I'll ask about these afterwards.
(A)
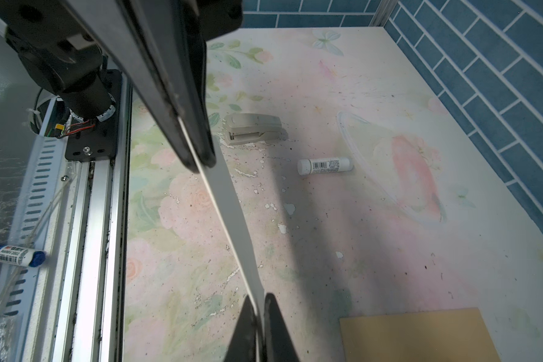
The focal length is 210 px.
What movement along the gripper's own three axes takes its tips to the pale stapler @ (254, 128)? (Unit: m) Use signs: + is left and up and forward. 0.00, 0.01, 0.31
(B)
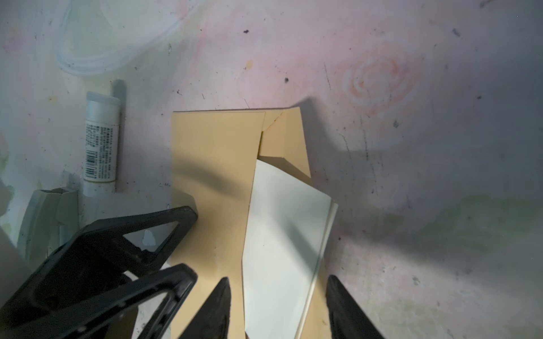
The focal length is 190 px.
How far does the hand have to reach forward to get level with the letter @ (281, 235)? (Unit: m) 0.04
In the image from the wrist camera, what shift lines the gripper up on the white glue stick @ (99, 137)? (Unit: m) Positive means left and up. 0.17, 0.04
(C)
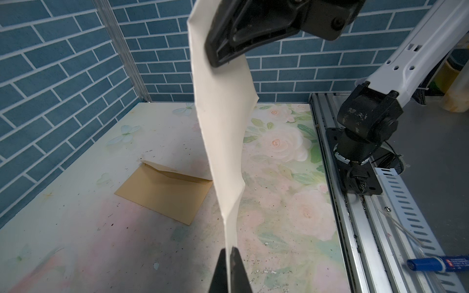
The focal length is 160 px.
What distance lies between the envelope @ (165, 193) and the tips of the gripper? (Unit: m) 0.33
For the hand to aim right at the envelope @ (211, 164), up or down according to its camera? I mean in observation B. up
